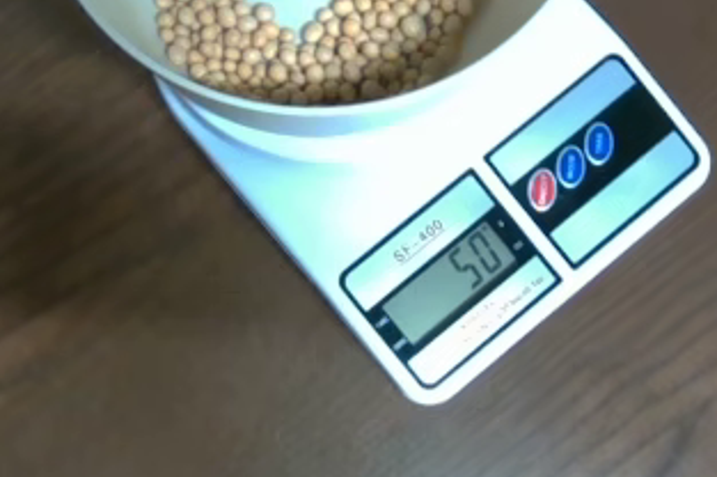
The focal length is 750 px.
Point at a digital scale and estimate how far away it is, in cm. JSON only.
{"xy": [450, 216], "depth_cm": 28.6}
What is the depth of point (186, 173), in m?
0.313
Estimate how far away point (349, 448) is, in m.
0.297
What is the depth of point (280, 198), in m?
0.285
